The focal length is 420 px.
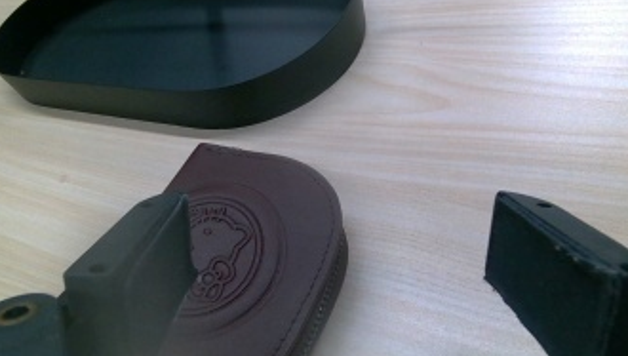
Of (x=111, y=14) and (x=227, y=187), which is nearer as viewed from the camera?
(x=227, y=187)

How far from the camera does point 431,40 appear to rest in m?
0.240

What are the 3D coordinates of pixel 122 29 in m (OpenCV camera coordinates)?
(-0.155, -0.121, 0.333)

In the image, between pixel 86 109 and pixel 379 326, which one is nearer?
pixel 379 326

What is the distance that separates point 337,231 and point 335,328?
1.49 inches

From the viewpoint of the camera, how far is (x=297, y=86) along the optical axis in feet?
0.727

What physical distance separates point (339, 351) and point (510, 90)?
0.148 m

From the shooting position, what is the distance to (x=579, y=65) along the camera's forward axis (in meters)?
0.205

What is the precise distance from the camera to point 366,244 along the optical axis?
17.3 cm

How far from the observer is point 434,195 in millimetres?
180

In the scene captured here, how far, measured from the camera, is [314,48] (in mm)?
213

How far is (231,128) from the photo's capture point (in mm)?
234

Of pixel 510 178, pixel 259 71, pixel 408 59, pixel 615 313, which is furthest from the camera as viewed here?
pixel 259 71

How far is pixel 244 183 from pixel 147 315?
0.101 m

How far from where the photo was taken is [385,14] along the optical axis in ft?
0.871

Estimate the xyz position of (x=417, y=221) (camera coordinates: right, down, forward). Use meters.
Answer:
(0.043, 0.018, 0.175)

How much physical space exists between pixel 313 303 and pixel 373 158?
0.280 ft

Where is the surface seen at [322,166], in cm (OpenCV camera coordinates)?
(0.4, -0.5, 20.3)

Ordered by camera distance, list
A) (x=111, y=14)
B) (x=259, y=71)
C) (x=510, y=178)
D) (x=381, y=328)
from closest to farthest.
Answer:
(x=381, y=328), (x=510, y=178), (x=259, y=71), (x=111, y=14)

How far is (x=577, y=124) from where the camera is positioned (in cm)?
18.5

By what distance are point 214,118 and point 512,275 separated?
0.179 meters

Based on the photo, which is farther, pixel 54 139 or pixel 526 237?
pixel 54 139

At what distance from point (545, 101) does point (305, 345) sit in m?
0.155
